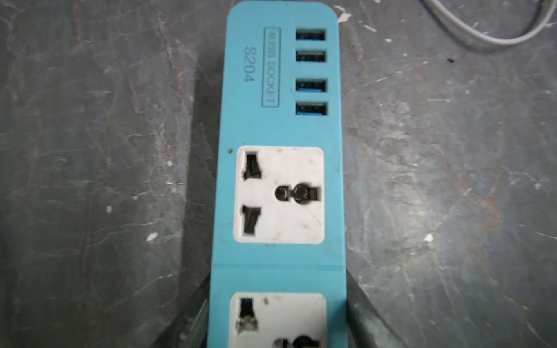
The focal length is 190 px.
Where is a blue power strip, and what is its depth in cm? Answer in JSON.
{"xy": [280, 126], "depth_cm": 7.3}
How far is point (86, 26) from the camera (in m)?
0.11
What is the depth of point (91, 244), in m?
0.10
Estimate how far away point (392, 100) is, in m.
0.11
